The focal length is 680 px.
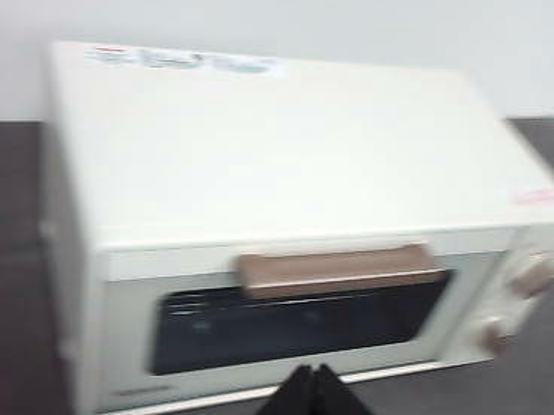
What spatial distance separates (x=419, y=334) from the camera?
560 millimetres

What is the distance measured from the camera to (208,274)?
411mm

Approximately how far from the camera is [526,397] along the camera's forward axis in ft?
2.064

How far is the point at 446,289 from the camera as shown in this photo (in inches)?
20.74

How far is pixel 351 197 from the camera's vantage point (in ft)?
1.517

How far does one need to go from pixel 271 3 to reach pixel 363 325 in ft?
1.223

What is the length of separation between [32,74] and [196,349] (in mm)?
372

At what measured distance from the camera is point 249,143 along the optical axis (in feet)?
1.571

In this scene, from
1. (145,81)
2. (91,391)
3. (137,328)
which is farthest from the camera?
(145,81)

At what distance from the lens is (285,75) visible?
22.21 inches

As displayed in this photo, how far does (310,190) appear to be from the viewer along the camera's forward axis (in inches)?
17.97

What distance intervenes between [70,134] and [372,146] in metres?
0.217

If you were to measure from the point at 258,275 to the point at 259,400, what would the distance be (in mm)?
197

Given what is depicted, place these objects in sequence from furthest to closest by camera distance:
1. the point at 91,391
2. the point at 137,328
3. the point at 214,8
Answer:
the point at 214,8
the point at 91,391
the point at 137,328

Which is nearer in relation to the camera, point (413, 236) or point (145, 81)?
point (413, 236)

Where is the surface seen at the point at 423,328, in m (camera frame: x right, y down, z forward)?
(0.122, 0.101, 0.556)

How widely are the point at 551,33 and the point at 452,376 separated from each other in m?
0.526

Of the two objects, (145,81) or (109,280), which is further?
(145,81)

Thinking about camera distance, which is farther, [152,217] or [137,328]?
[137,328]

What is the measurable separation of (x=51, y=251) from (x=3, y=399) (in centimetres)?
11.7

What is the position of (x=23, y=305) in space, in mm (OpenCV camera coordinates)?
(-208, 82, 572)

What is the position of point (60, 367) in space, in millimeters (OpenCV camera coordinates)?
(-168, 125, 536)

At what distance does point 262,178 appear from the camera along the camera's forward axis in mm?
453
